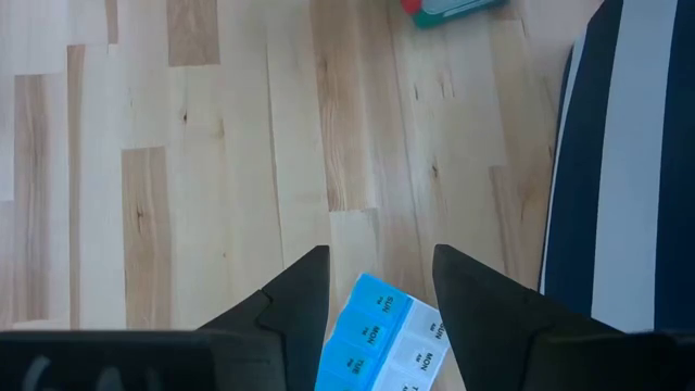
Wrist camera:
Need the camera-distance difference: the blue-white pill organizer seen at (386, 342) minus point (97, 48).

-0.042 m.

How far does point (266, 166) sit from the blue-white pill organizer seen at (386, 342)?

0.179 m.

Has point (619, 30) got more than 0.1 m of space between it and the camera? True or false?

True.

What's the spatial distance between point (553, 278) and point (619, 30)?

0.190 m.

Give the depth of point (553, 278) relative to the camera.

0.289 m.

